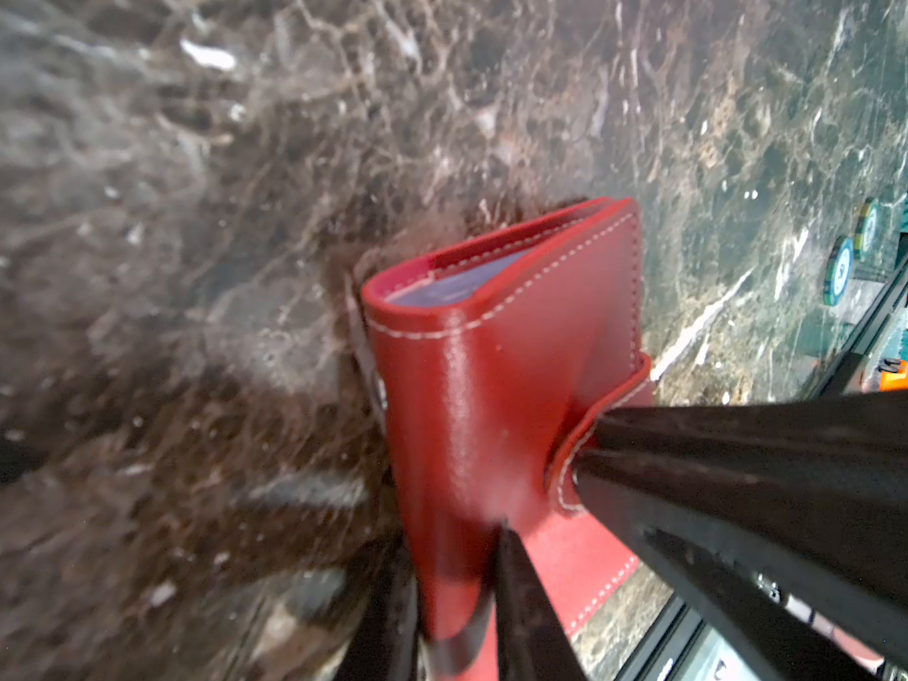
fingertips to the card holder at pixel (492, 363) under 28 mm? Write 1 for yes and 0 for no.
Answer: 0
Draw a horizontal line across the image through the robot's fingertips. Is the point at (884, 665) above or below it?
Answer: below
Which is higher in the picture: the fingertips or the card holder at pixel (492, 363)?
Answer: the card holder at pixel (492, 363)
